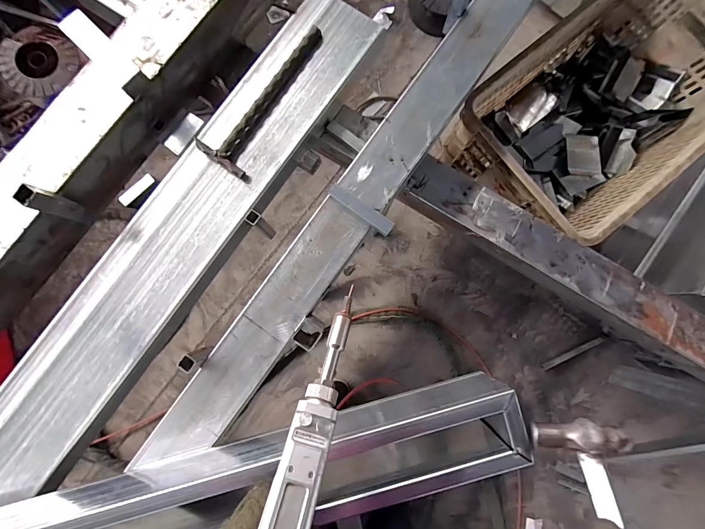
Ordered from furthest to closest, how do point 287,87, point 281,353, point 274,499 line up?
point 287,87 > point 281,353 > point 274,499

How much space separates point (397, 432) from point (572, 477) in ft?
3.80

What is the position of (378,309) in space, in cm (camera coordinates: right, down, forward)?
(9.5, 16.2, 120.7)

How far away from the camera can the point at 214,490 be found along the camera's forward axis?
37.6 cm

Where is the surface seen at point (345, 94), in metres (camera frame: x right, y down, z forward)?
(-0.023, -0.620, 1.228)

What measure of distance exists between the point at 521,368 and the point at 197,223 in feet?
3.80

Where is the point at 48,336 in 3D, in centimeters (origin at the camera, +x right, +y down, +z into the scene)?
(-46.1, 10.8, 51.1)

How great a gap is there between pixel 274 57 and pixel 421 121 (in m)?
0.27

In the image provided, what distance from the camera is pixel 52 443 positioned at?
48.9 cm

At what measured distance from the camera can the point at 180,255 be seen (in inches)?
20.64

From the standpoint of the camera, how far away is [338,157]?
0.64 m

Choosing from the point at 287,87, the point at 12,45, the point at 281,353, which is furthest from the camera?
the point at 12,45

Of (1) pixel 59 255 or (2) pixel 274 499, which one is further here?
(1) pixel 59 255

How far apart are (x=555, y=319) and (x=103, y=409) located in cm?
130.7

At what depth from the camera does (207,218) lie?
531 millimetres

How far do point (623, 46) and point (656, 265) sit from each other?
1.733 feet

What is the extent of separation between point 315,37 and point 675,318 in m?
0.77

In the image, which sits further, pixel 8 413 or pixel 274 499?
pixel 8 413

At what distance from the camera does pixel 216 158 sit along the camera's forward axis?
528 mm

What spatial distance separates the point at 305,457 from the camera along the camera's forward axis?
25.0 centimetres

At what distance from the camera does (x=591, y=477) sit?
1.109 ft

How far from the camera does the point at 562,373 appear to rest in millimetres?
1251

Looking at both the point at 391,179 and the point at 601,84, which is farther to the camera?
the point at 601,84
